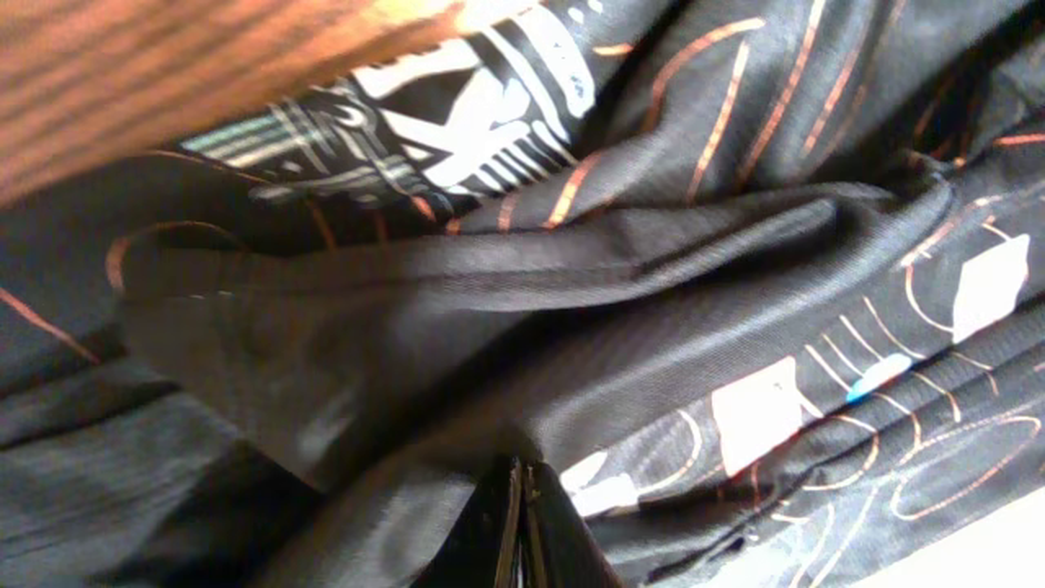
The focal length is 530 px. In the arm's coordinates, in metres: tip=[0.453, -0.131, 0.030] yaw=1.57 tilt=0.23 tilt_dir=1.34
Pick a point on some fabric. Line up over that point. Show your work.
Fabric: pixel (629, 242)
Where the gripper would land: (487, 368)
Gap right in the picture ≈ 0.021 m
Gap up in the picture ≈ 0.040 m
Picture right, in the arm's axes = (cos(yaw), sin(yaw)) = (cos(1.57), sin(1.57)) = (0.001, 1.000)
Picture up, in the arm's axes = (-sin(yaw), cos(yaw)) = (-1.000, 0.001)
Move = gap right × picture right + gap up × picture up = 0.021 × (0.001, 1.000) + 0.040 × (-1.000, 0.001) = (-0.040, 0.021) m
Goal = tip + move = (0.453, -0.131) + (-0.040, 0.021) = (0.413, -0.110) m
Length of the move = √((-0.040)² + 0.021²) = 0.045 m
Lined up to begin with (within 0.02 m)? 0.045 ≥ 0.02, so no
